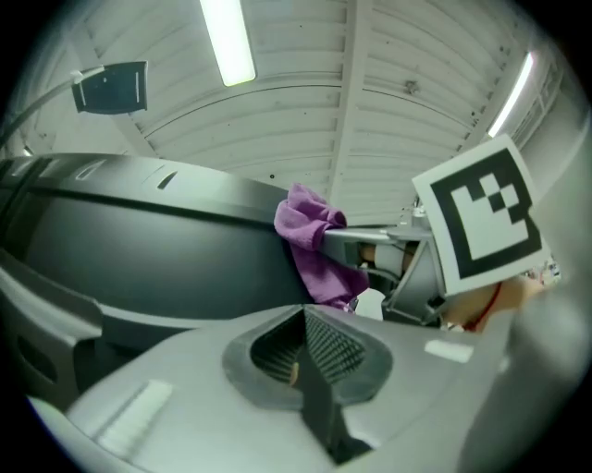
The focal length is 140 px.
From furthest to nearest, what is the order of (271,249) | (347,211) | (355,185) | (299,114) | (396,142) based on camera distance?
(347,211), (355,185), (396,142), (299,114), (271,249)

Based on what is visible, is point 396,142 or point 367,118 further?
point 396,142

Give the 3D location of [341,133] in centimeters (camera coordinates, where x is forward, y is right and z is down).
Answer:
(105.1, 39.4, -92.6)

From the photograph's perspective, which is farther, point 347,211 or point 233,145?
point 347,211

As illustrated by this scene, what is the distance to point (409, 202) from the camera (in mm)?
2330

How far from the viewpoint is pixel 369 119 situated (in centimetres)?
104.2

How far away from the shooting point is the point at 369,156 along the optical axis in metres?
1.446

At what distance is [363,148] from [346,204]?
101.2 cm

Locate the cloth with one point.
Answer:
[310, 245]

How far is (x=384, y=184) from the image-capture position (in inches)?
73.91

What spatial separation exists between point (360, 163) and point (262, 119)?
1.221 m

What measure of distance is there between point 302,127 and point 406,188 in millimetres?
2024

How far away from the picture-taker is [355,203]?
223.8 cm

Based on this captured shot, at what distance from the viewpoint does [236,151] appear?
126.8 cm

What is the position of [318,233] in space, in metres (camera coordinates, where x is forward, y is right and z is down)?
(0.149, 0.023, -0.004)

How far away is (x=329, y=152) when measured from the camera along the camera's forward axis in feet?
4.566

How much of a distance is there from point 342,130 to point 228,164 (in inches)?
49.20

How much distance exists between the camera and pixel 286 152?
1.358 m
